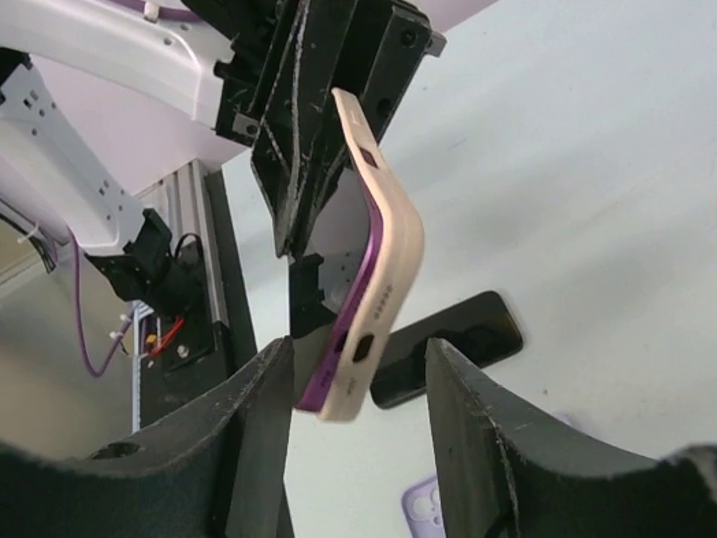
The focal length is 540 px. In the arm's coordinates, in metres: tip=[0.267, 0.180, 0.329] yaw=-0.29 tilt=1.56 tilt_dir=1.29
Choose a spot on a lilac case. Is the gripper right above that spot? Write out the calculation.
Lilac case: at (420, 501)
Going straight down, the gripper lands at: (363, 349)
Error right in the image ~ -0.076 m, ignoring height (the point only appears right of the landing spot because of the viewpoint)
Error up in the image ~ 0.052 m, ignoring height (the point only appears below the landing spot because of the viewpoint)
Image right, in the arm's axes = (cos(yaw), sin(yaw)) = (cos(-0.29), sin(-0.29)) = (0.958, -0.286)
Image up, in the arm's axes = (-sin(yaw), cos(yaw)) = (0.286, 0.958)
Move = error right * image right + error up * image up = -0.076 * (0.958, -0.286) + 0.052 * (0.286, 0.958) = (-0.058, 0.072) m
New position = tip + move = (0.267, 0.180) + (-0.058, 0.072) = (0.209, 0.252) m
Distance to move = sqrt((-0.058)**2 + 0.072**2) = 0.092 m
Lined up (within 0.02 m)? 0.092 >= 0.02, so no
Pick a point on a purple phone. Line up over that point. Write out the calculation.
Purple phone: at (329, 275)
Going straight down, the gripper lands at: (363, 349)
Error right in the image ~ -0.020 m
Error up in the image ~ 0.047 m
Image right, in the arm's axes = (cos(yaw), sin(yaw)) = (cos(-0.29), sin(-0.29)) = (0.958, -0.286)
Image up, in the arm's axes = (-sin(yaw), cos(yaw)) = (0.286, 0.958)
Move = error right * image right + error up * image up = -0.020 * (0.958, -0.286) + 0.047 * (0.286, 0.958) = (-0.006, 0.051) m
New position = tip + move = (0.267, 0.180) + (-0.006, 0.051) = (0.261, 0.231) m
Distance to move = sqrt((-0.006)**2 + 0.051**2) = 0.051 m
Lined up before moving (within 0.02 m)? 0.051 >= 0.02, so no
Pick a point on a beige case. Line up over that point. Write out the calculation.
Beige case: at (402, 247)
Going straight down, the gripper lands at: (363, 349)
Error right in the image ~ 0.018 m
Error up in the image ~ 0.021 m
Image right, in the arm's axes = (cos(yaw), sin(yaw)) = (cos(-0.29), sin(-0.29)) = (0.958, -0.286)
Image up, in the arm's axes = (-sin(yaw), cos(yaw)) = (0.286, 0.958)
Move = error right * image right + error up * image up = 0.018 * (0.958, -0.286) + 0.021 * (0.286, 0.958) = (0.023, 0.015) m
New position = tip + move = (0.267, 0.180) + (0.023, 0.015) = (0.290, 0.195) m
Distance to move = sqrt(0.023**2 + 0.015**2) = 0.027 m
Lined up before moving (within 0.02 m)? 0.027 >= 0.02, so no
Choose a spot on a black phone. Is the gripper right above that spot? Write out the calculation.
Black phone: at (478, 326)
Going straight down, the gripper lands at: (363, 349)
Error right in the image ~ -0.007 m, ignoring height (the point only appears right of the landing spot because of the viewpoint)
Error up in the image ~ 0.199 m
Image right, in the arm's axes = (cos(yaw), sin(yaw)) = (cos(-0.29), sin(-0.29)) = (0.958, -0.286)
Image up, in the arm's axes = (-sin(yaw), cos(yaw)) = (0.286, 0.958)
Move = error right * image right + error up * image up = -0.007 * (0.958, -0.286) + 0.199 * (0.286, 0.958) = (0.050, 0.193) m
New position = tip + move = (0.267, 0.180) + (0.050, 0.193) = (0.317, 0.373) m
Distance to move = sqrt(0.050**2 + 0.193**2) = 0.199 m
Lined up (within 0.02 m)? 0.199 >= 0.02, so no
